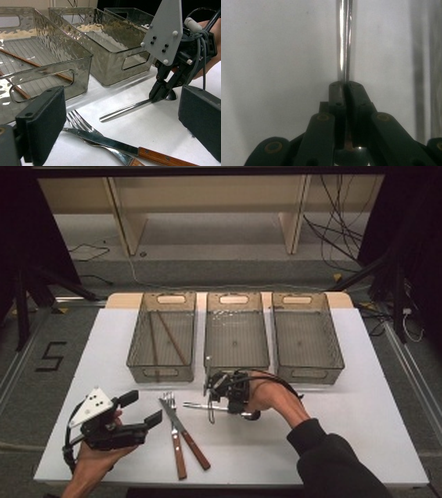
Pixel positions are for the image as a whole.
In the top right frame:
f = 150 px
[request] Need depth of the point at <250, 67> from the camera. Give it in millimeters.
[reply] The point at <250, 67> sits about 104 mm away.
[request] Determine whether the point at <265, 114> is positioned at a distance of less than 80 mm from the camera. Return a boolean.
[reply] False
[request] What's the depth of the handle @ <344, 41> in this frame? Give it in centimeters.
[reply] Roughly 10.1 cm from the viewpoint.
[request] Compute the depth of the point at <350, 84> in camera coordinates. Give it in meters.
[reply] Maybe 0.094 m.
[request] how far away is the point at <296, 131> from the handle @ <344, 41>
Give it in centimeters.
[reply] Straight line: 7.6 cm.
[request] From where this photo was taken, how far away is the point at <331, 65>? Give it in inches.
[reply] It's about 4.1 in away.
